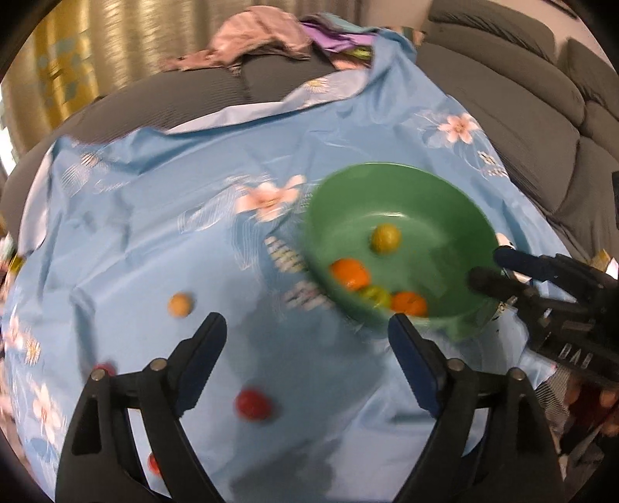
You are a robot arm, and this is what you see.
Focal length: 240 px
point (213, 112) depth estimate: 44.7cm
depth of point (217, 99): 44.0cm
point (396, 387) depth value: 17.9cm
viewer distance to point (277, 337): 21.6cm
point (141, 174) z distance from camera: 39.9cm
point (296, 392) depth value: 17.8cm
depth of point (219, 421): 16.1cm
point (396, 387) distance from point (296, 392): 8.9cm
